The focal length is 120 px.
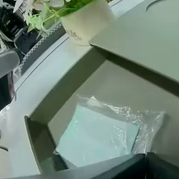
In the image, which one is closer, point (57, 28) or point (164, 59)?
point (164, 59)

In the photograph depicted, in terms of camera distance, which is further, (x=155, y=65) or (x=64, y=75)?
(x=64, y=75)

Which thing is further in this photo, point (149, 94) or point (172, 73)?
point (149, 94)

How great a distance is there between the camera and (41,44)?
1.364 ft

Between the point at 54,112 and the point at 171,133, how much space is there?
16.8cm

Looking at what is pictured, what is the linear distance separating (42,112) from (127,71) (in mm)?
135

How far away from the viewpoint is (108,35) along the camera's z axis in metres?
0.165

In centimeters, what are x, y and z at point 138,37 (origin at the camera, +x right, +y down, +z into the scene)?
(5.1, -6.1, 13.0)

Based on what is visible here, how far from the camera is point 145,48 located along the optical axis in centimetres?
11.3

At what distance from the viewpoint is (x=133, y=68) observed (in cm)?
16.3

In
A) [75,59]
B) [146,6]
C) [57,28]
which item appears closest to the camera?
[146,6]

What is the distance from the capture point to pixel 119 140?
12.1 centimetres

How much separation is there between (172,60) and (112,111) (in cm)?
8.8

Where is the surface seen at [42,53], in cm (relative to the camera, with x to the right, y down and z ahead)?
(-15.4, -11.5, 42.6)

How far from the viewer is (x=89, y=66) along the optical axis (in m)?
0.196

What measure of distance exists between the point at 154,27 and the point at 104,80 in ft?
0.324

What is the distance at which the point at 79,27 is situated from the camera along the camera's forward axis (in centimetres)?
25.1

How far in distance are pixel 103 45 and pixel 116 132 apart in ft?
0.350

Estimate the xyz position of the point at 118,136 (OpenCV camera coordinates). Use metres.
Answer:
(0.028, 0.049, 0.124)

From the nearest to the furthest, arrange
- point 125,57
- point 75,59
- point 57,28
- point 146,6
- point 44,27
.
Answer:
point 125,57
point 146,6
point 44,27
point 75,59
point 57,28

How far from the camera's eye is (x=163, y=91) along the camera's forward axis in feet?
0.392

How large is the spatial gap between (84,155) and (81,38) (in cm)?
22.6

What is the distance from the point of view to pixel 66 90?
19.8 centimetres
